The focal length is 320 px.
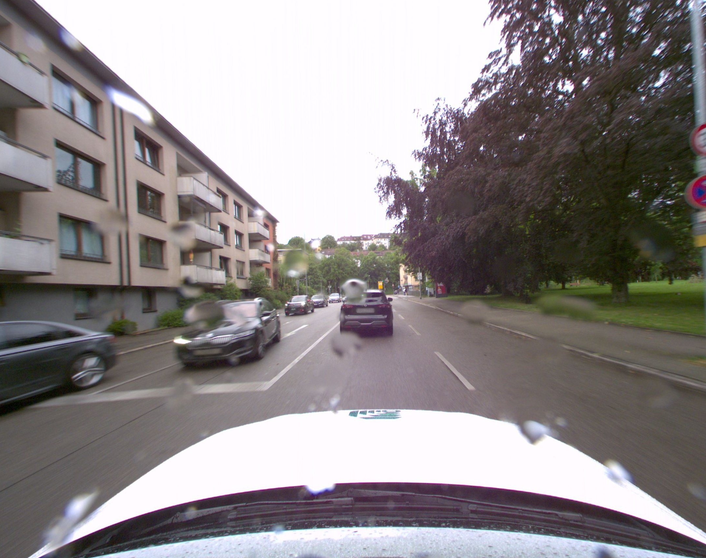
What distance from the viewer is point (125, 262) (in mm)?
15839

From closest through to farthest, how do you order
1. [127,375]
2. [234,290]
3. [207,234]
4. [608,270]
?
[127,375], [608,270], [207,234], [234,290]

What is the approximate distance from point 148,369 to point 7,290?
7.39 meters

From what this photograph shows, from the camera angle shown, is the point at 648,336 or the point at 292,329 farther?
the point at 292,329

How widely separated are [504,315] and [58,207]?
18951 millimetres

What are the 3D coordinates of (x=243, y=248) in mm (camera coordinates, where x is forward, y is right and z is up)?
(32209, -10704, 2929)

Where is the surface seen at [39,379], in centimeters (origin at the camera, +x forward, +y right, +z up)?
(538, -504, -162)

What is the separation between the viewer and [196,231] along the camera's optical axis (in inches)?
824

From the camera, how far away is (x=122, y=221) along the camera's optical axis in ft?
52.0

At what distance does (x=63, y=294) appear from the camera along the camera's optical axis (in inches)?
511

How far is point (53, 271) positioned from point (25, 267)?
84 centimetres

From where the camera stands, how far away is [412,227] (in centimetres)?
2577

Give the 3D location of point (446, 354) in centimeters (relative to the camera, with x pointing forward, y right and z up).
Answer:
(721, 221, -175)

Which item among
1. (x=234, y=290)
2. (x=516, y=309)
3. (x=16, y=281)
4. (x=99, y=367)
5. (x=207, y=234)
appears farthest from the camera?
(x=234, y=290)

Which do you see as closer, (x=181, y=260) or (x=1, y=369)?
(x=1, y=369)

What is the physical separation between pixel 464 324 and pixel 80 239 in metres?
16.4

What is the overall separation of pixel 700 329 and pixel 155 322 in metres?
22.5

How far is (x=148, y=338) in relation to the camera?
1398cm

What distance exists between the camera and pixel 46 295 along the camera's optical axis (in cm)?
1233

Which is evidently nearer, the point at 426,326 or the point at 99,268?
the point at 426,326

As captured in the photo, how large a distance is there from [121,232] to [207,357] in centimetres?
1205

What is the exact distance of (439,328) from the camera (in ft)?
39.7

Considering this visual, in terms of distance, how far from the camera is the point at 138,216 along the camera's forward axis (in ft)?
55.9
